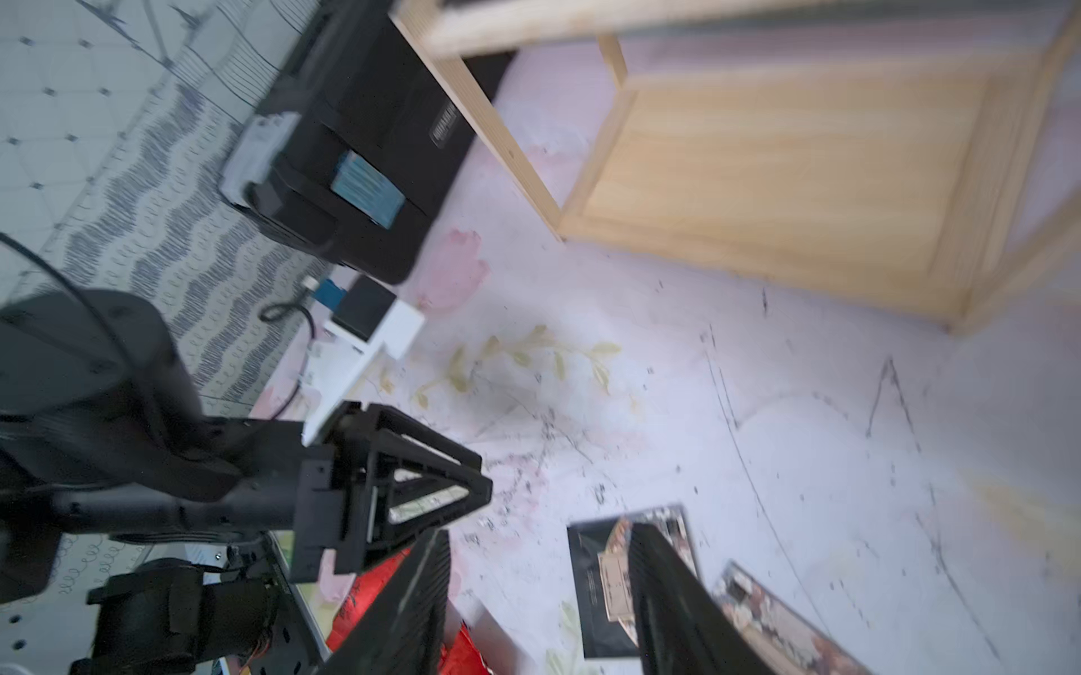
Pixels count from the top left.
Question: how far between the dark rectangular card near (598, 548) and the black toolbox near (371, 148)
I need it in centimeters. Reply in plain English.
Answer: It's about 42.6 cm.

